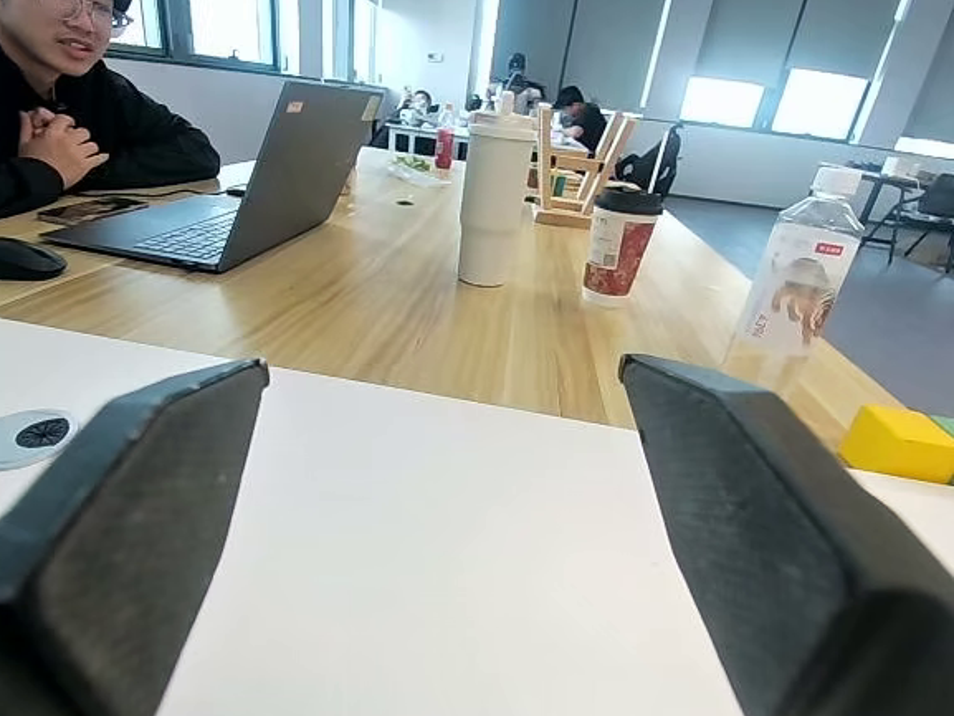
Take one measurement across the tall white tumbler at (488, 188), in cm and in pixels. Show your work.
Real size ≈ 7.3 cm
Endpoints: (465, 186), (524, 192)
Apparent size = √((524 − 465)² + (192 − 186)²) = 59 px
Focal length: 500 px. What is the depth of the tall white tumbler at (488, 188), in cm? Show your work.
Distance from the camera = focal length × real size / apparent size = 500 × 7.3 / 59 = 61.9 cm
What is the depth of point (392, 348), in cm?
48.3
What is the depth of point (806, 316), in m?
0.423
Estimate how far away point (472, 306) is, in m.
0.609
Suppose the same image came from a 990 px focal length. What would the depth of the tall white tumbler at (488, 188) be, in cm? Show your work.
Distance from the camera = focal length × real size / apparent size = 990 × 7.3 / 59 = 122.5 cm
